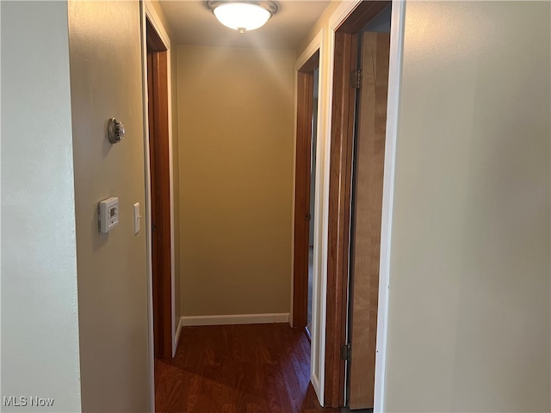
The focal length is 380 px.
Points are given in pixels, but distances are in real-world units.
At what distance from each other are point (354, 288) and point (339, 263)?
0.15m

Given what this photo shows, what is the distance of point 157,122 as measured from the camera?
2355 mm

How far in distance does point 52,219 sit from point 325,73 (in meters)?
1.52

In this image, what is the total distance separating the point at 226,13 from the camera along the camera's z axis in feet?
6.39

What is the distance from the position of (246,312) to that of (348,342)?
49.9 inches

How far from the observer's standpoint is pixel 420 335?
1.02 m

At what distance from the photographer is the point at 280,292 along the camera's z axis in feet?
10.4

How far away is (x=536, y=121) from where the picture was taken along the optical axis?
2.16 ft

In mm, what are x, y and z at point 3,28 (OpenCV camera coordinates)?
(-606, -396, 852)

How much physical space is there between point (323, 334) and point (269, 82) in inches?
73.5

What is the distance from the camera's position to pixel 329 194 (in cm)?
196

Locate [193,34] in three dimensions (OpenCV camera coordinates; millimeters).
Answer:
(-546, -1140, 2539)

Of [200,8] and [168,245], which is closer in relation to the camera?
[200,8]

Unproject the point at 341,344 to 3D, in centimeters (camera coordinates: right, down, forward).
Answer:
(35, 74, 206)

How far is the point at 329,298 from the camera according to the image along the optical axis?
2.03m

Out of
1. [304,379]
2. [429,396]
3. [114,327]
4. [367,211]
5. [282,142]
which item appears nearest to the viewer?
[429,396]

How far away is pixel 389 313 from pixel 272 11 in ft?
5.38

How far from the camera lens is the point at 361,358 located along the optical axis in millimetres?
2049

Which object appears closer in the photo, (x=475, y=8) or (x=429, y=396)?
(x=475, y=8)

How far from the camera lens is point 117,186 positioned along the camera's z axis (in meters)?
1.24

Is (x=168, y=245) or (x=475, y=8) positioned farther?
(x=168, y=245)

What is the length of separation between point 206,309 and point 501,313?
103 inches

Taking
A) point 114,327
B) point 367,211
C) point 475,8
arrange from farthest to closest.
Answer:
point 367,211 > point 114,327 > point 475,8
